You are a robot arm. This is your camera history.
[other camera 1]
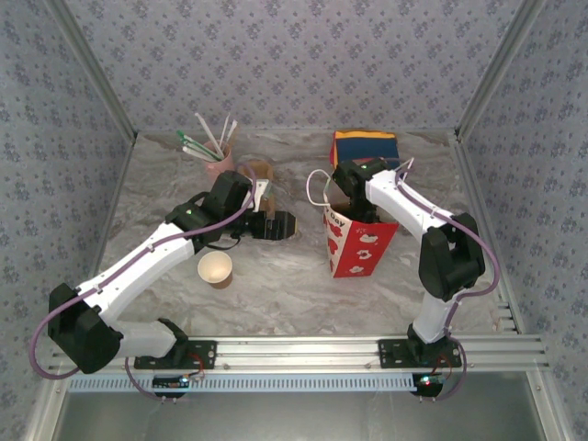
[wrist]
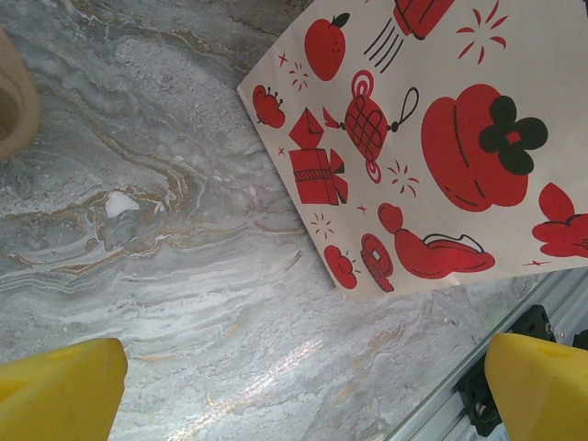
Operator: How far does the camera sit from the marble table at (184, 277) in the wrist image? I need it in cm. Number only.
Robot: 27.4
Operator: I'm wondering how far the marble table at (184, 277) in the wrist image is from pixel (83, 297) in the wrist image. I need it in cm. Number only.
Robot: 6.8
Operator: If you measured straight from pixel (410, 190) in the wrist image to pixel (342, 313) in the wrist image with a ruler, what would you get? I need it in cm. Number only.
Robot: 16.9
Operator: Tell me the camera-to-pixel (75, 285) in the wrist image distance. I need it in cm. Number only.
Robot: 23.8
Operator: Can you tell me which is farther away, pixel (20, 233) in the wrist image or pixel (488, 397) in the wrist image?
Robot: pixel (488, 397) in the wrist image
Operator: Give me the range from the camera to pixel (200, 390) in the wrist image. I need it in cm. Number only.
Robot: 26.8
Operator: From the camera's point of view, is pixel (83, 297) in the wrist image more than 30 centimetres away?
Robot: no
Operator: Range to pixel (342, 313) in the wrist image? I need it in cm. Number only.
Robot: 34.1
